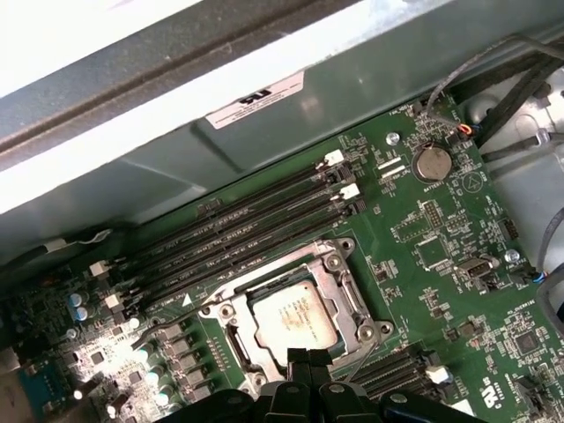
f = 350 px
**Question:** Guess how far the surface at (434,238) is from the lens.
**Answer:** 210 millimeters

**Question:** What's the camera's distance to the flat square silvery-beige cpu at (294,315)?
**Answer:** 204 millimeters

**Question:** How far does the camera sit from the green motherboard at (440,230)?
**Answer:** 210 millimeters

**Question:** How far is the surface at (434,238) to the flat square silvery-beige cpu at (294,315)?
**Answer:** 96 millimeters

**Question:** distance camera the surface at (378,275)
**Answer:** 210 millimeters

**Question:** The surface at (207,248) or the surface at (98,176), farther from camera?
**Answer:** The surface at (207,248)

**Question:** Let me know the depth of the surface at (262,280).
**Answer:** 210 millimeters

